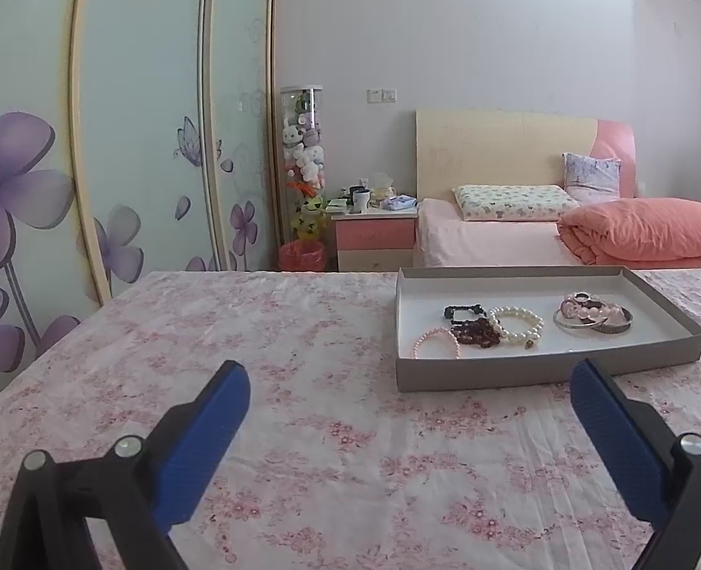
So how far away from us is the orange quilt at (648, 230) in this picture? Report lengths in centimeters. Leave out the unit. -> 105
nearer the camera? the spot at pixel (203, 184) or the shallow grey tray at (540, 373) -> shallow grey tray at (540, 373)
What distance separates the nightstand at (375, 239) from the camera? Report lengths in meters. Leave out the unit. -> 2.11
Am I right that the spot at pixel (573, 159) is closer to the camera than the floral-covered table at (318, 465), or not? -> No
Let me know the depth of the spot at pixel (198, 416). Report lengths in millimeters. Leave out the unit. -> 85
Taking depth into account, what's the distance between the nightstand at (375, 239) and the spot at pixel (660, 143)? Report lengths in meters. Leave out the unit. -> 2.15
